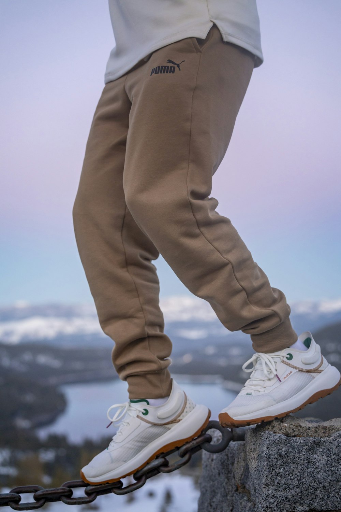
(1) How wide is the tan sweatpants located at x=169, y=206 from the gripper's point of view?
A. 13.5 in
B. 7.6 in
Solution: A
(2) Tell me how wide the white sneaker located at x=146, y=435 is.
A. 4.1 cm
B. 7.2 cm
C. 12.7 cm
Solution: C
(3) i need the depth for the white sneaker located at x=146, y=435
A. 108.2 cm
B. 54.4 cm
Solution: A
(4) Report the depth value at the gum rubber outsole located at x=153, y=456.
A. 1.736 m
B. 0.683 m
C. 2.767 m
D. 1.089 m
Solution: D
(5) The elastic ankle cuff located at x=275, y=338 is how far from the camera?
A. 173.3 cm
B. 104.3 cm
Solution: B
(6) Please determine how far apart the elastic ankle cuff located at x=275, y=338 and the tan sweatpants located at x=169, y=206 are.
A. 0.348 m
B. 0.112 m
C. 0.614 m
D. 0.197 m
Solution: A
